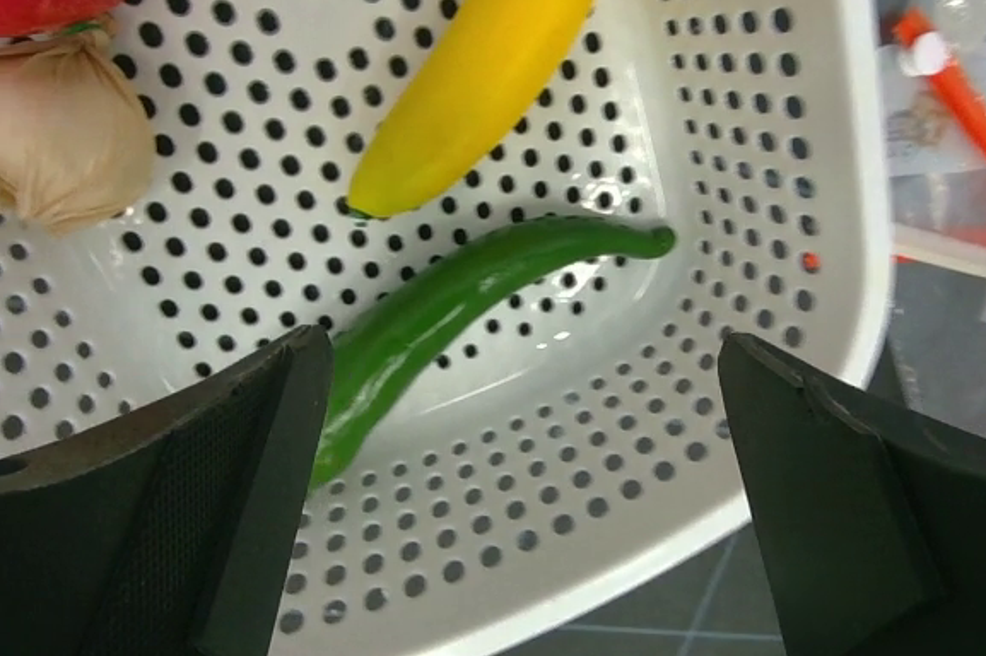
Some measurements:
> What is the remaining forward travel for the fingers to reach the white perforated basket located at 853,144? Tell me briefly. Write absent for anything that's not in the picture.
Approx. 2.0 in.
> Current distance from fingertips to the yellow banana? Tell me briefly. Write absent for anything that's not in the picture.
About 3.7 in.
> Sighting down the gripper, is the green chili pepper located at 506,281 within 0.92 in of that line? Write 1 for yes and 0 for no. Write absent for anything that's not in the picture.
0
